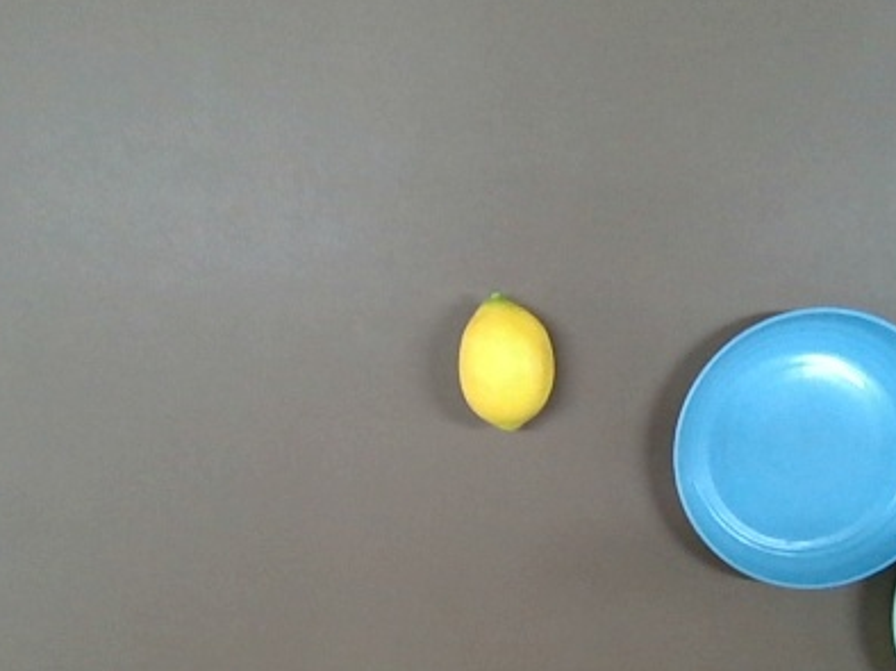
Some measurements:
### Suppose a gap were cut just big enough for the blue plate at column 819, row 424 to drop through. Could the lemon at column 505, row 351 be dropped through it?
yes

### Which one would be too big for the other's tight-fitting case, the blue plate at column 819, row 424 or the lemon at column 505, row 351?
the blue plate

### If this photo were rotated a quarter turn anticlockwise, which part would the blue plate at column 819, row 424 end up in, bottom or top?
top

